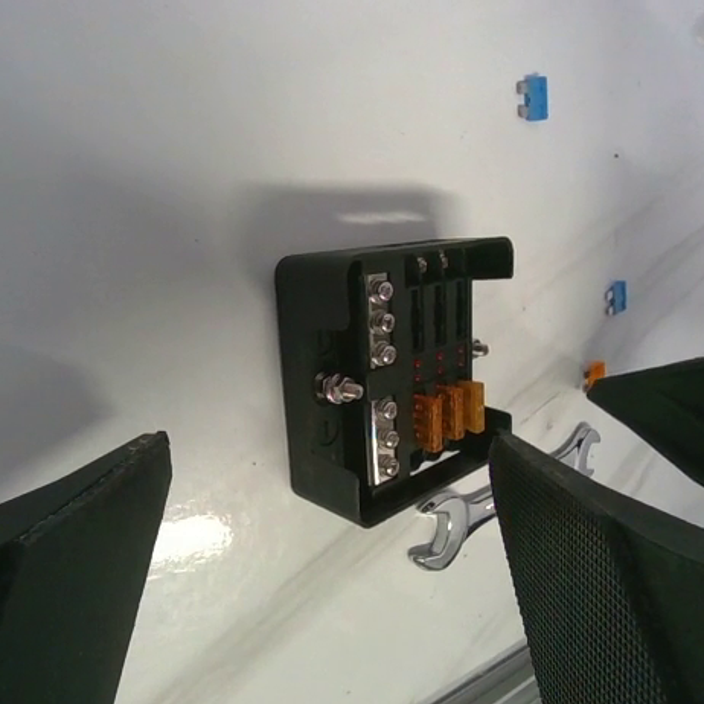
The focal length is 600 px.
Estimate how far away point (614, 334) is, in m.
0.373
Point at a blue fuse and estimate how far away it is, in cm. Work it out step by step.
Location: (534, 87)
Edges: (532, 75), (532, 121)
Size in pixels = 121 - 75 = 46 px
Real size: about 1.9 cm
Depth = focal length * real size / size in pixels = 600 * 1.9 / 46 = 24.8 cm
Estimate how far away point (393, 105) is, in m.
0.215
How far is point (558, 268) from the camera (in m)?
0.313
